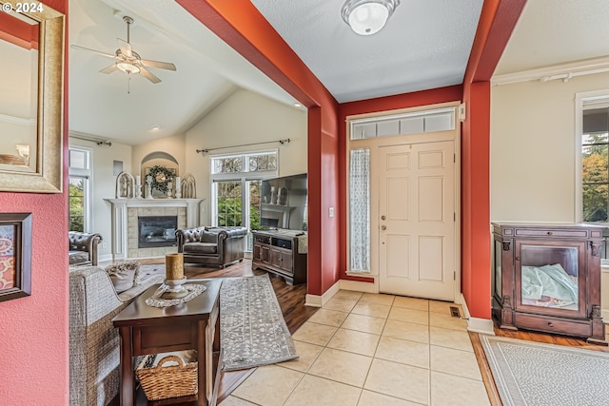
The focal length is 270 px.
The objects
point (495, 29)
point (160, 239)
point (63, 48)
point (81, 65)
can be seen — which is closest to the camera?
point (63, 48)

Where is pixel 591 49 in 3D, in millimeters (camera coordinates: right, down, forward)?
(2730, -1458, 2590)

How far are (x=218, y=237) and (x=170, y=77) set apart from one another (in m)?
3.00

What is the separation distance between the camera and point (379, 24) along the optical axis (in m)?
1.86

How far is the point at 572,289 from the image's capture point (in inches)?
100

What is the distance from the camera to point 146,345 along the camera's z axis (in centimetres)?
146

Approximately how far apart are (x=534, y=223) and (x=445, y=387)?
1.99m

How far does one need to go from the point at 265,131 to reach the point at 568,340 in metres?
5.38

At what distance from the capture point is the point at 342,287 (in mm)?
3889

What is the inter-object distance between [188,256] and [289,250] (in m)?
2.31

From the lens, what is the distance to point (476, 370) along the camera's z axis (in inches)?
80.3

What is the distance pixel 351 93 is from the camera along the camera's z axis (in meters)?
3.57

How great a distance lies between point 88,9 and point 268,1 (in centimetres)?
274

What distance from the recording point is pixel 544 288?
2.63 meters

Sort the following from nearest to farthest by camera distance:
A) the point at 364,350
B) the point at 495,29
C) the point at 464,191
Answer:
the point at 495,29, the point at 364,350, the point at 464,191

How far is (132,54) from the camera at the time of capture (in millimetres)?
3389

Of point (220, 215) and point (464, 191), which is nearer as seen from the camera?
point (464, 191)

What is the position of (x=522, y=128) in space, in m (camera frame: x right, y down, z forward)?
(2.46, -0.84, 3.07)

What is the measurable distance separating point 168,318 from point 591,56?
4323mm

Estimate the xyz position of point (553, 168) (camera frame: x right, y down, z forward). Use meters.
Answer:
(2.72, -0.37, 2.97)

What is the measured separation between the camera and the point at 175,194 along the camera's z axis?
669 cm

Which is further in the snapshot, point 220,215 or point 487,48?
point 220,215
